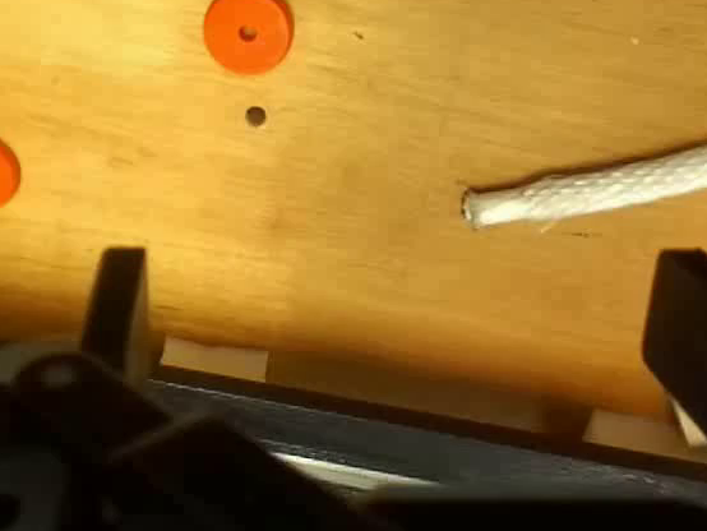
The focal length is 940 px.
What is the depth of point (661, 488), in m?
0.393
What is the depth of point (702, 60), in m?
0.374
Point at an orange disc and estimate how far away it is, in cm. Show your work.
Position in the image: (250, 19)
Endpoints: (204, 29), (291, 29)
Size in the image = 291 - 204 = 87 px
Physical size ~ 3.6 cm
Distance = focal length * physical size / size in the image = 940 * 3.6 / 87 = 38.9 cm
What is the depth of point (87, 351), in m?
0.123
